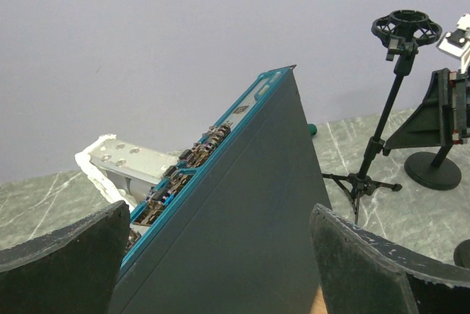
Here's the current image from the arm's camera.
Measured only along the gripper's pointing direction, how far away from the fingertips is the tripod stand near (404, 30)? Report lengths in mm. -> 346
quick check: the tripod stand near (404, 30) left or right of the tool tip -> right
